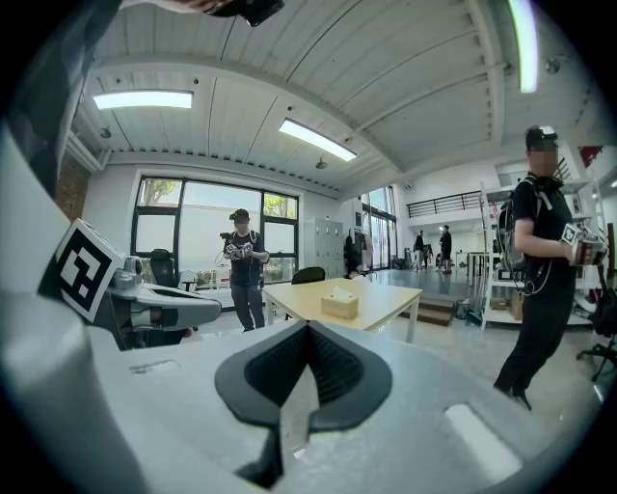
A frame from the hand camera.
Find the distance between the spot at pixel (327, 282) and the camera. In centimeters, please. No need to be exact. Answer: 155
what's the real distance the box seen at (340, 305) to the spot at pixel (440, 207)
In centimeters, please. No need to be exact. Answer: 528
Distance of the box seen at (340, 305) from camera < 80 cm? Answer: Yes.
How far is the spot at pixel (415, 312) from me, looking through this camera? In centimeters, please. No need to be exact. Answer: 96
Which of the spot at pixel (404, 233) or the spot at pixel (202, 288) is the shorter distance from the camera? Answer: spot at pixel (202, 288)
